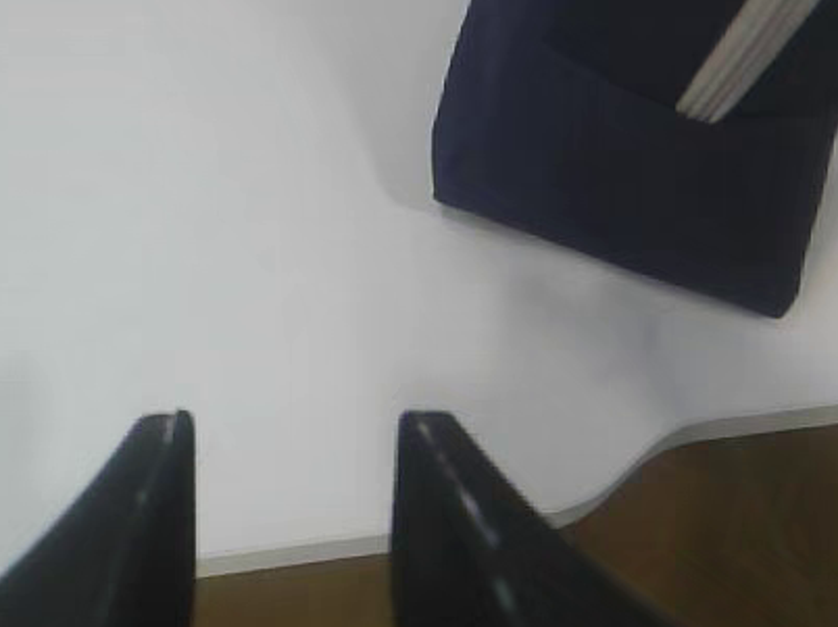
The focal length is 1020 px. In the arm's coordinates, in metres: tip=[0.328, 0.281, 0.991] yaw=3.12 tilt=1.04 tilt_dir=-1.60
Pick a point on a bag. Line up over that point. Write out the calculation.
Bag: pixel (674, 65)
Going straight down, the gripper lands: below the image
Offset right in the image: about 0.112 m
Offset up in the image: about 0.168 m
Image right, in the arm's axes = (cos(yaw), sin(yaw)) = (cos(3.12), sin(3.12)) = (-1.000, 0.022)
Image up, in the arm's axes = (-sin(yaw), cos(yaw)) = (-0.022, -1.000)
Move = offset right * image right + offset up * image up = 0.112 * (-1.000, 0.022) + 0.168 * (-0.022, -1.000) = (-0.116, -0.166) m
Goal = tip + move = (0.328, 0.281) + (-0.116, -0.166) = (0.212, 0.115) m
Distance to move = sqrt((-0.116)^2 + (-0.166)^2) = 0.203 m
Lined up before moving (within 0.02 m)? 0.203 >= 0.02, so no
